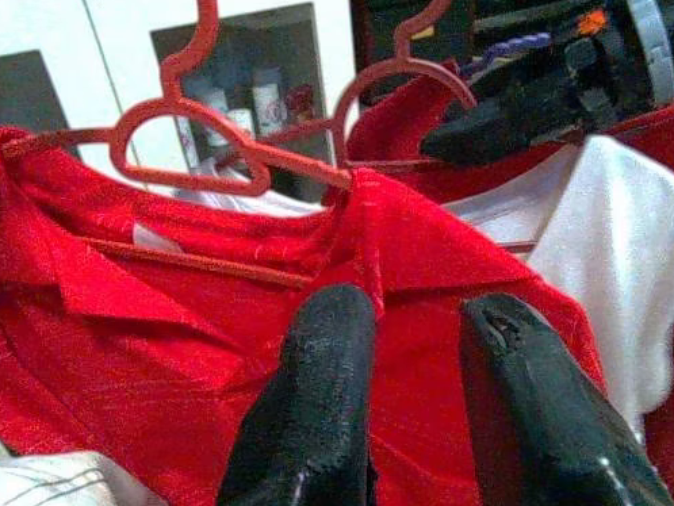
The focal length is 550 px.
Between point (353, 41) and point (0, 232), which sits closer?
point (0, 232)

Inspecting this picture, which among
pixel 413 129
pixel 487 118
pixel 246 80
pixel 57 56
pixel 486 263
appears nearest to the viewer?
pixel 486 263

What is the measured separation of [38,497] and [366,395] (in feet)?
0.514

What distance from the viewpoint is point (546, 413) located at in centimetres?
6.2

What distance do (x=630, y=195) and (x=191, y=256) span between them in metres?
0.239

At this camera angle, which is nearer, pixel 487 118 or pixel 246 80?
pixel 487 118

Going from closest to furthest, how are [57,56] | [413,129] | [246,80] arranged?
[413,129] → [57,56] → [246,80]

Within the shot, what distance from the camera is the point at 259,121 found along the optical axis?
96.0 cm

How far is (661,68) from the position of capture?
25.2 cm

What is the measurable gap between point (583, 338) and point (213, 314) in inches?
7.12

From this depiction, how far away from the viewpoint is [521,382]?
67 millimetres

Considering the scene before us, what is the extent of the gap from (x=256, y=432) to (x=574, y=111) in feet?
0.828

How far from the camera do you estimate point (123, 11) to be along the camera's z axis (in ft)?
2.284

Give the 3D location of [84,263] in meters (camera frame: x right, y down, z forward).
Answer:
(-0.125, 0.005, 0.279)

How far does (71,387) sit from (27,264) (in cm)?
9.0

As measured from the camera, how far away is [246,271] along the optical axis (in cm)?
27.6

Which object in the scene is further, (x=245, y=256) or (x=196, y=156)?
(x=196, y=156)

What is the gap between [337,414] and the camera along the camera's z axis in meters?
0.064

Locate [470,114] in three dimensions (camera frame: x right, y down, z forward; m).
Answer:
(0.069, -0.071, 0.281)

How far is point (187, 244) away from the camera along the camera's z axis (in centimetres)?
28.6

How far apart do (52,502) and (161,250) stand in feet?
0.450

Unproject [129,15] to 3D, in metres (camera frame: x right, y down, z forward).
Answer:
(-0.256, -0.294, 0.701)

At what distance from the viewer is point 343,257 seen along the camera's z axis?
24.1 centimetres
